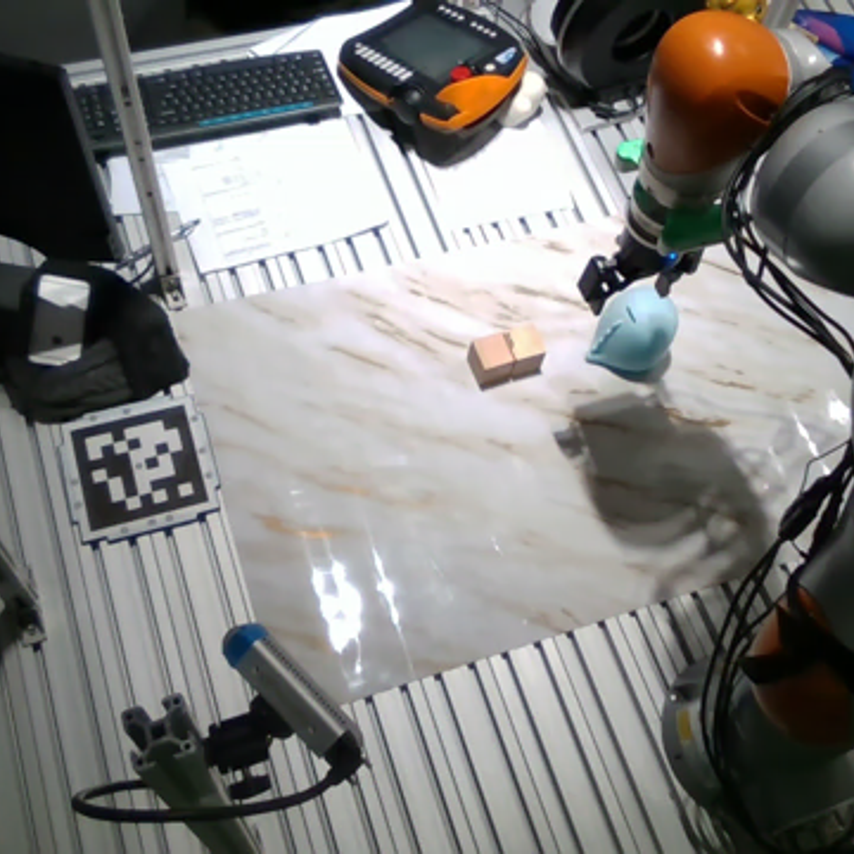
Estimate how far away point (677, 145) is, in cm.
102.3
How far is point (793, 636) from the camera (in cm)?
94.7
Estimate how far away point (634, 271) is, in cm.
125.4
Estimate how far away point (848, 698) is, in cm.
93.1
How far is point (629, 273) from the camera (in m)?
1.258
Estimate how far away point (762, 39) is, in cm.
96.5
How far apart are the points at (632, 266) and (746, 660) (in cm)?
47.8
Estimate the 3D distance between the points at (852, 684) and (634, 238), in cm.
53.3
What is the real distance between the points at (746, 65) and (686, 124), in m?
0.073
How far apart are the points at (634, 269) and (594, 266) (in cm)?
4.9
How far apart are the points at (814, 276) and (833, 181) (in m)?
0.079
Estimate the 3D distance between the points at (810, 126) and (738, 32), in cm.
14.1
